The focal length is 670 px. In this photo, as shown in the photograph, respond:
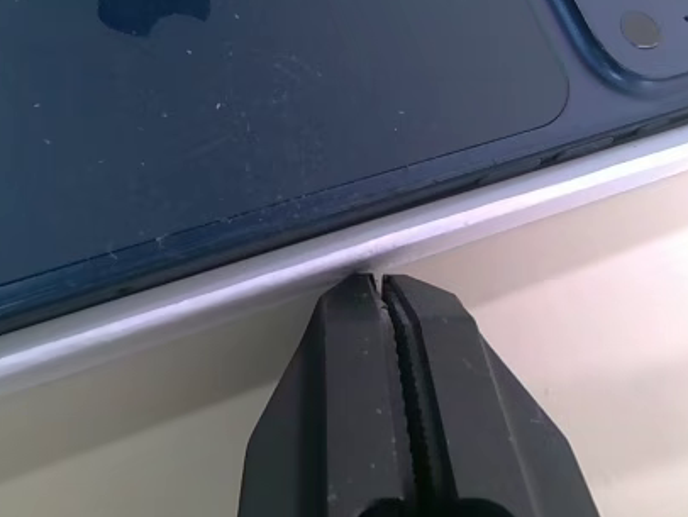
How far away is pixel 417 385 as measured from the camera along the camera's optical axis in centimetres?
6.9

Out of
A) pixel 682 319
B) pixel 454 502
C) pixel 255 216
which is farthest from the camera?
pixel 682 319

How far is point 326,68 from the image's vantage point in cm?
9.1

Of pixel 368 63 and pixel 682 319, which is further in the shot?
pixel 682 319

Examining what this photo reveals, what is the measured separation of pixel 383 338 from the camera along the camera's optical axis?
0.07 m

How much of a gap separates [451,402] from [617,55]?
63mm

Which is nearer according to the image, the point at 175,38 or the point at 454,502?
the point at 454,502

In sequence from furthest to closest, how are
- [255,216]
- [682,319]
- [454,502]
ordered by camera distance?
[682,319], [255,216], [454,502]

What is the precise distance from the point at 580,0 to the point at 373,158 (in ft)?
0.14

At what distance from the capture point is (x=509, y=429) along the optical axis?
0.07 metres

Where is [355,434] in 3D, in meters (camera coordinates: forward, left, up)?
(0.062, -0.001, -0.016)

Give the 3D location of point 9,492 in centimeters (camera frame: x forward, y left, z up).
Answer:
(9.4, 4.8, -3.3)

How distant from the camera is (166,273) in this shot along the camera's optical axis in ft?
0.27

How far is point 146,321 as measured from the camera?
0.275 ft

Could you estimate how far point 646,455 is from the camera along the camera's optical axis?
11.7 cm

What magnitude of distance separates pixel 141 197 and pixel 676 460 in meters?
0.10

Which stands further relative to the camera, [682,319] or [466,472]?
[682,319]

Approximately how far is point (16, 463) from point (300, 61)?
70mm

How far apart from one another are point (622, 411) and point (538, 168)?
4.8cm

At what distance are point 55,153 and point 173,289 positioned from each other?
0.87 inches

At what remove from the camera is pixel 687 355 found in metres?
0.12

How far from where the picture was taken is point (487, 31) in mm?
98

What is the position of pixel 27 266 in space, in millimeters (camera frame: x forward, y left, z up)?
(77, 37, -1)
